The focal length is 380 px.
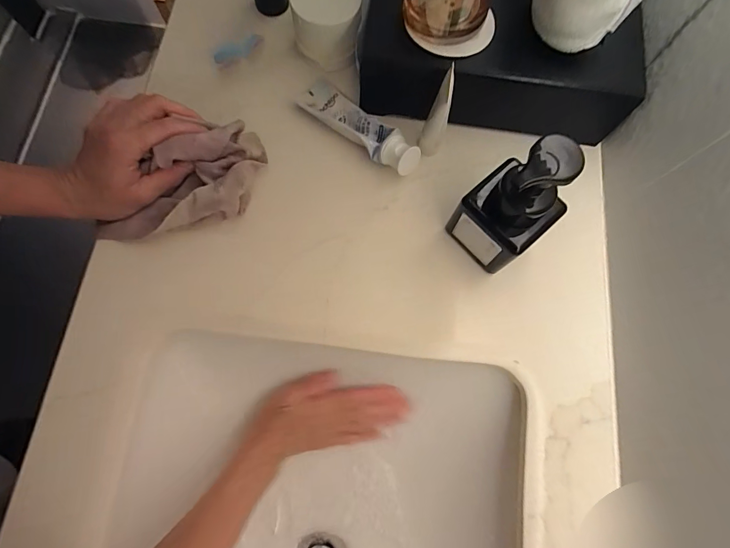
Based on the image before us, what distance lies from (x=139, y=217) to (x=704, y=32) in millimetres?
498

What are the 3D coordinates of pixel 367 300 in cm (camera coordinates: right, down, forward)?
(0.2, 2.5, 35.8)

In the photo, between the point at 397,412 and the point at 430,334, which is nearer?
the point at 430,334

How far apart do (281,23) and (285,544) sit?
600 millimetres

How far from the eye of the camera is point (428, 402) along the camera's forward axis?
411mm

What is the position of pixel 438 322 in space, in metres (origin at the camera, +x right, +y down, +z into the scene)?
(0.069, 0.046, 0.353)

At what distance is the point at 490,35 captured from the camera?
341 millimetres

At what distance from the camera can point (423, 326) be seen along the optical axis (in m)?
0.351

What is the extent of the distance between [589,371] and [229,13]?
55.1 centimetres

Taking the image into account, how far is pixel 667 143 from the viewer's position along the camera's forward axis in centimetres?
31.3

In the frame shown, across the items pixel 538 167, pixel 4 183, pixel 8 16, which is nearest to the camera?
pixel 538 167

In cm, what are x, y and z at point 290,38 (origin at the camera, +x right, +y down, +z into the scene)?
(-8.8, -27.7, 44.1)

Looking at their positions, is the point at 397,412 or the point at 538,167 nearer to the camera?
the point at 538,167

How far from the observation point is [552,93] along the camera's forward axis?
0.358 meters

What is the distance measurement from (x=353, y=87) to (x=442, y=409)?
387 mm

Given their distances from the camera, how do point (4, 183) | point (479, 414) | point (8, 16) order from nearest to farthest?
point (4, 183) → point (479, 414) → point (8, 16)

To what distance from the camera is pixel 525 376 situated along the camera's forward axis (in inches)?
13.37

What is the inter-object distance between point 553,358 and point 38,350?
58.1cm

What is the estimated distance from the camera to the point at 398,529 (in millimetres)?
422

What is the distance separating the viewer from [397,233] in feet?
1.210

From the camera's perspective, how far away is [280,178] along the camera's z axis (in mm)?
390

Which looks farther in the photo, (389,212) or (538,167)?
(389,212)

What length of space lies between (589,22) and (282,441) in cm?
46.9
